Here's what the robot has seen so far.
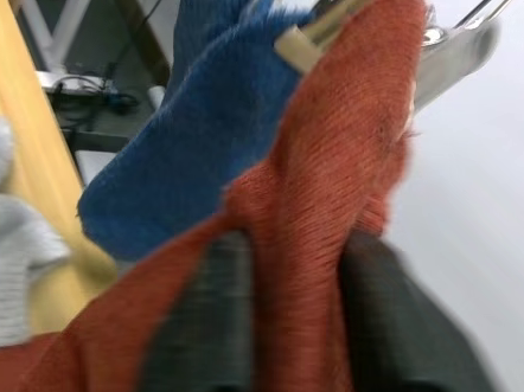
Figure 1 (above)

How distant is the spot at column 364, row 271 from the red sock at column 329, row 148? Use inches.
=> 0.9 inches
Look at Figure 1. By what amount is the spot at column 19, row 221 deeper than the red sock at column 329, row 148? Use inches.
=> 6.4 inches
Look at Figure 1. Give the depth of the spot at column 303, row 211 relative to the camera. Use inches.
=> 3.2 inches
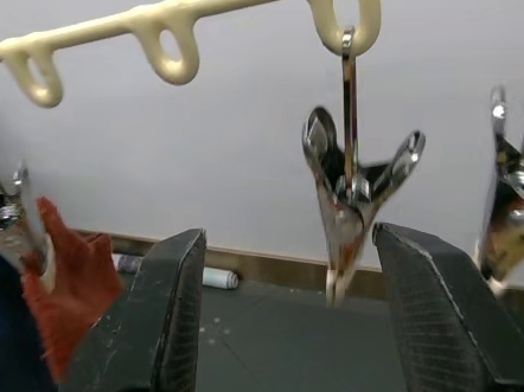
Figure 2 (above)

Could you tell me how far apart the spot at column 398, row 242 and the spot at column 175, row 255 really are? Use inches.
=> 1.8 inches
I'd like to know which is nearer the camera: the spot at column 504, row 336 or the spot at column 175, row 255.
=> the spot at column 504, row 336
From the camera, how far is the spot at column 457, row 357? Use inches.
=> 2.7 inches
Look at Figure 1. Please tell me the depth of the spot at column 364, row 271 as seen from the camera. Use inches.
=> 3.0 inches
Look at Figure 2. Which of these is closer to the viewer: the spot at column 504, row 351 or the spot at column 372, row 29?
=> the spot at column 504, row 351
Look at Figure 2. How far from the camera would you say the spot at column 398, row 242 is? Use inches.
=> 3.7 inches
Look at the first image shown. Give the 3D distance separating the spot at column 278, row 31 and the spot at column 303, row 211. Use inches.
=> 4.3 inches
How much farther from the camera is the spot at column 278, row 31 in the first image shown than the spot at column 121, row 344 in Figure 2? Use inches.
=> 4.2 inches
